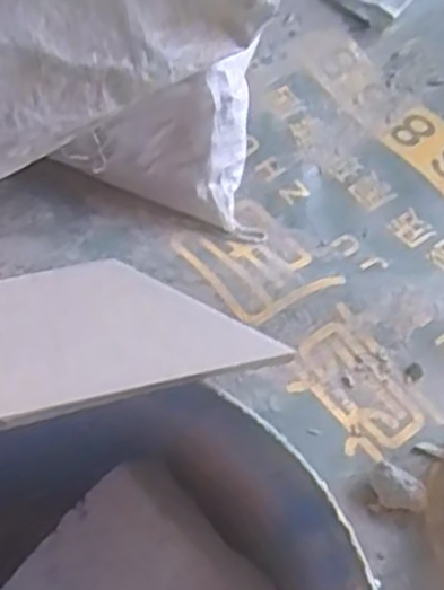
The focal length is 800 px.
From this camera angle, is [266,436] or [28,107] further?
[28,107]

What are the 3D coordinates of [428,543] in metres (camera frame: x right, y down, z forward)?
(0.139, 0.171, 0.556)

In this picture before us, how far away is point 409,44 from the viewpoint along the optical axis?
2.708 feet

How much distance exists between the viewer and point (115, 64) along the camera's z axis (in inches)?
22.51

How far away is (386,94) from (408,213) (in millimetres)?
139

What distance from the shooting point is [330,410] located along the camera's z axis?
23.67 inches

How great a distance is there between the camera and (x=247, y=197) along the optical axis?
676 mm

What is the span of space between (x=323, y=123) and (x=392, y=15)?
5.73 inches

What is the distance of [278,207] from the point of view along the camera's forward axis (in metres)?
0.686

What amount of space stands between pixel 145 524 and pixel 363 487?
10.97 inches

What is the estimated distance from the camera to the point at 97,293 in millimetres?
312

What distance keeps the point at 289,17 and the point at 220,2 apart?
0.230 metres

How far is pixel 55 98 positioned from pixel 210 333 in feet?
1.038

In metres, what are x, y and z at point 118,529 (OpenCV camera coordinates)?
(-0.044, 0.100, 0.330)

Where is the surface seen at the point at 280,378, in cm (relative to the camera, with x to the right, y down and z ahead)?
(4.2, 6.3, 60.1)

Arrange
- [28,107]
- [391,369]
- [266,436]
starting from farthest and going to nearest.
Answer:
[391,369] → [28,107] → [266,436]

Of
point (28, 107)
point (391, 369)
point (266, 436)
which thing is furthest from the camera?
point (391, 369)

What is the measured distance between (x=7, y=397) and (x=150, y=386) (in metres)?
0.054

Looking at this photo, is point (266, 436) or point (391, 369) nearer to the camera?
point (266, 436)

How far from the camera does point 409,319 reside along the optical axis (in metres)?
0.646

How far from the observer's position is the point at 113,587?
329 millimetres

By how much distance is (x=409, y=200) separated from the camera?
0.719 meters
